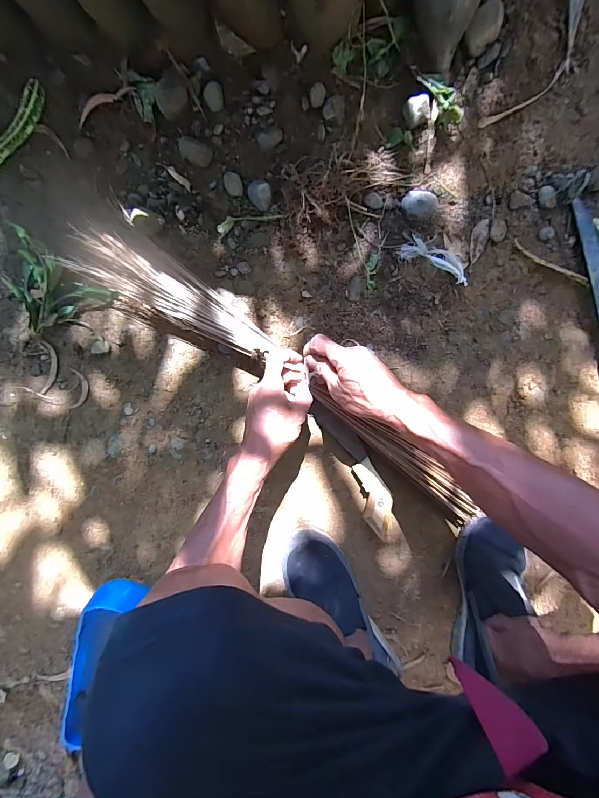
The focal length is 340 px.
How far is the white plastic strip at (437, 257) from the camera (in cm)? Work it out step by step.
Edges: (398, 250), (467, 281)
Real span ~ 12.5 cm
Apparent span = sqrt((467 - 398)**2 + (281 - 250)**2) = 76 px
Distance = focal length * real span / apparent span = 340 * 12.5 / 76 = 55.9 cm
